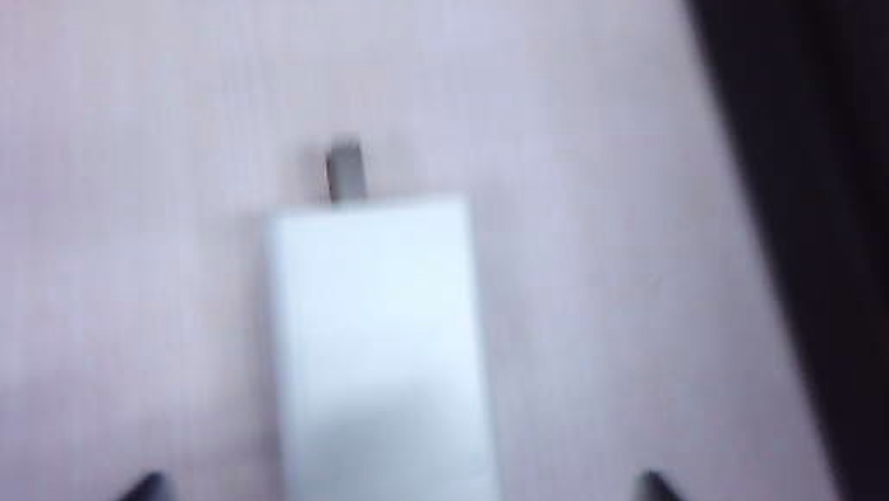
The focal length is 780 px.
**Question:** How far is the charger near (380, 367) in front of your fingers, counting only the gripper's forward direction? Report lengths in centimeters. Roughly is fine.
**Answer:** Roughly 5 centimeters.

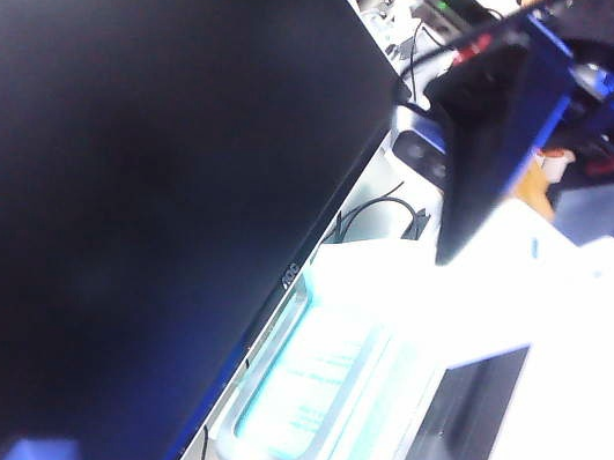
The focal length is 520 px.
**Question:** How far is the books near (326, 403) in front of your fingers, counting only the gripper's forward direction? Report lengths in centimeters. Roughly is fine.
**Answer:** Roughly 25 centimeters.

